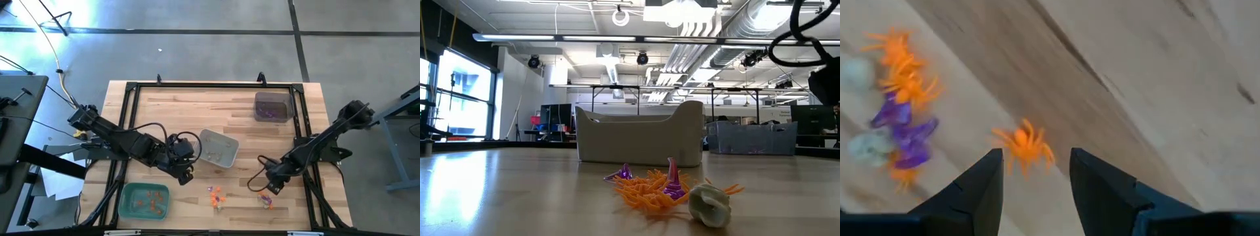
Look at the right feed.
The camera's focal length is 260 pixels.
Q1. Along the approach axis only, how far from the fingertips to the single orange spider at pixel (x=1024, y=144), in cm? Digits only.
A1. 2.3

